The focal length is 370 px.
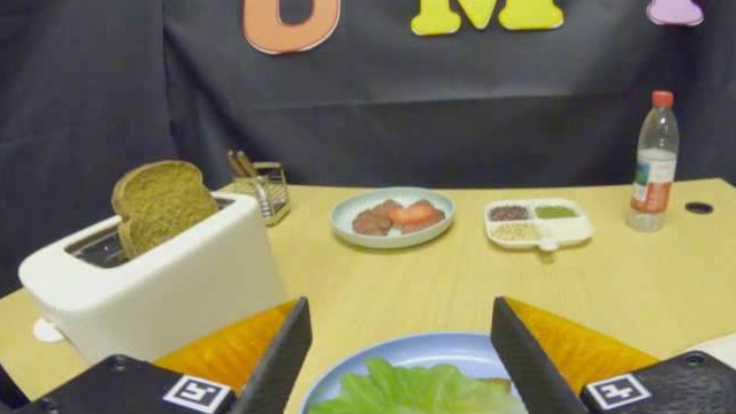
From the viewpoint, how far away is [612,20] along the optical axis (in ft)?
1.96

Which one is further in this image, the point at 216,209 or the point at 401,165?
the point at 401,165

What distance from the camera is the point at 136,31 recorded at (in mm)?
774

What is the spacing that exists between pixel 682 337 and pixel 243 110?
1.05m

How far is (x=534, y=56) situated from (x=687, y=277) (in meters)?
0.63

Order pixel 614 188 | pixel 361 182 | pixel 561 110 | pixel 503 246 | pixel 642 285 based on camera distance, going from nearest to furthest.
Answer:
pixel 642 285 < pixel 503 246 < pixel 614 188 < pixel 561 110 < pixel 361 182

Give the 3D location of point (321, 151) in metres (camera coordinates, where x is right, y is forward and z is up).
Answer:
(-0.120, 0.934, 0.160)

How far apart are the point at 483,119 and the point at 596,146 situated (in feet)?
0.94

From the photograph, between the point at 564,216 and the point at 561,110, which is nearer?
the point at 564,216

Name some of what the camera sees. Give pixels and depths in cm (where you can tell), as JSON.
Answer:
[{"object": "white toaster", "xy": [154, 291], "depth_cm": 20.1}, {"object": "divided white dish", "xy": [538, 222], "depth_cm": 53.6}, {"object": "blue plate", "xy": [434, 351], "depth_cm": 31.0}, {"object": "small wire holder", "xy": [263, 188]}, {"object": "wooden table", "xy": [677, 274], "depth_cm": 34.1}, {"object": "plastic bottle", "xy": [653, 163], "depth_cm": 41.5}]

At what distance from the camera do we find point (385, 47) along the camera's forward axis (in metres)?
0.80

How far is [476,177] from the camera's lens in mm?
853

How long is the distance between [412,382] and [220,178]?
0.94 meters

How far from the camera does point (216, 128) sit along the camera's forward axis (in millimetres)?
987

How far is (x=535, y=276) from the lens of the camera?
0.43 meters

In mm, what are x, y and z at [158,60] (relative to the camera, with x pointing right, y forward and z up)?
(-631, 869, 445)

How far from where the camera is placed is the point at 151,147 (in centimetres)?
90.8

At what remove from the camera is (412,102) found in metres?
0.83
